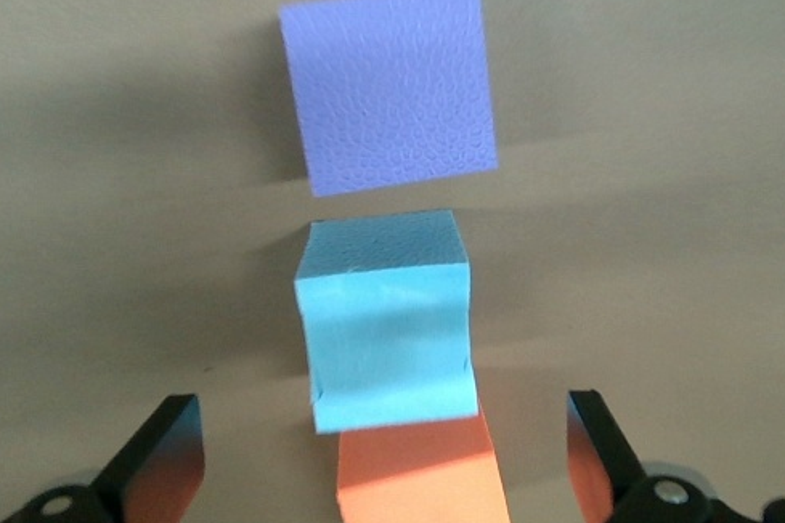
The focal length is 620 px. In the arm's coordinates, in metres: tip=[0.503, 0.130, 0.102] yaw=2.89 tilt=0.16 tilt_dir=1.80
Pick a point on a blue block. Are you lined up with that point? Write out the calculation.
Blue block: at (387, 328)
Spot straight below the gripper: (382, 338)
Gap right in the picture ≈ 0.001 m
Gap up in the picture ≈ 0.003 m
Picture right, in the arm's axes = (cos(yaw), sin(yaw)) = (cos(2.89), sin(2.89)) = (-0.969, 0.249)
Picture up, in the arm's axes = (-sin(yaw), cos(yaw)) = (-0.249, -0.969)
Move = gap right · picture right + gap up · picture up = 0.001 · (-0.969, 0.249) + 0.003 · (-0.249, -0.969) = (-0.002, -0.003) m
Goal = tip + move = (0.503, 0.130) + (-0.002, -0.003) = (0.501, 0.127) m
Length of the move = √((-0.002)² + (-0.003)²) = 0.004 m
Lined up (within 0.02 m)? 0.004 < 0.02, so yes
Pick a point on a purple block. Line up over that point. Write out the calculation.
Purple block: at (390, 87)
Spot straight below the gripper: (382, 338)
Gap right in the picture ≈ 0.005 m
Gap up in the picture ≈ 0.079 m
Picture right, in the arm's axes = (cos(yaw), sin(yaw)) = (cos(2.89), sin(2.89)) = (-0.969, 0.249)
Picture up, in the arm's axes = (-sin(yaw), cos(yaw)) = (-0.249, -0.969)
Move = gap right · picture right + gap up · picture up = 0.005 · (-0.969, 0.249) + 0.079 · (-0.249, -0.969) = (-0.025, -0.075) m
Goal = tip + move = (0.503, 0.130) + (-0.025, -0.075) = (0.478, 0.055) m
Length of the move = √((-0.025)² + (-0.075)²) = 0.079 m
Lined up to begin with (within 0.02 m)? 0.079 ≥ 0.02, so no
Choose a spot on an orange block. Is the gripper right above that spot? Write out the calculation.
Orange block: at (423, 498)
Spot straight below the gripper: (382, 338)
Gap right in the picture ≈ 0.013 m
Gap up in the picture ≈ -0.074 m
Picture right, in the arm's axes = (cos(yaw), sin(yaw)) = (cos(2.89), sin(2.89)) = (-0.969, 0.249)
Picture up, in the arm's axes = (-sin(yaw), cos(yaw)) = (-0.249, -0.969)
Move = gap right · picture right + gap up · picture up = 0.013 · (-0.969, 0.249) + (-0.074) · (-0.249, -0.969) = (0.006, 0.075) m
Goal = tip + move = (0.503, 0.130) + (0.006, 0.075) = (0.509, 0.205) m
Length of the move = √(0.006² + 0.075²) = 0.075 m
Lined up (within 0.02 m)? 0.075 ≥ 0.02, so no
